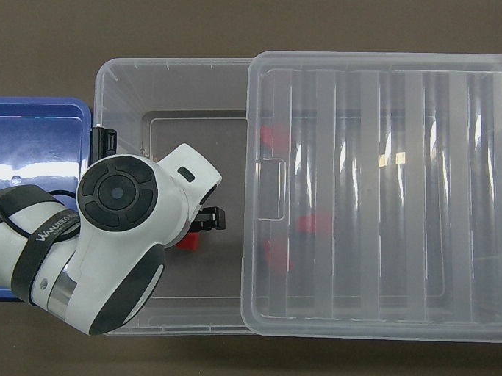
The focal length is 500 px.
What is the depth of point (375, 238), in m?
0.67
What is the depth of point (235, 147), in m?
0.87
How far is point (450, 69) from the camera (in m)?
0.70
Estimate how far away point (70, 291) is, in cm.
46.6
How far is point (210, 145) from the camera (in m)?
0.87
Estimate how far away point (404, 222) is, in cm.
67.0
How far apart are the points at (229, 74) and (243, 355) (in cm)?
48.3
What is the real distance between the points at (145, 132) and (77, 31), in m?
0.22
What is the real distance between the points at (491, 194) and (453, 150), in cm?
7.8
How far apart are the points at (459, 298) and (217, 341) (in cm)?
38.8
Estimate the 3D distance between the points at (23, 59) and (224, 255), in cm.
49.5
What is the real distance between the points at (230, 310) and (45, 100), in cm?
47.1
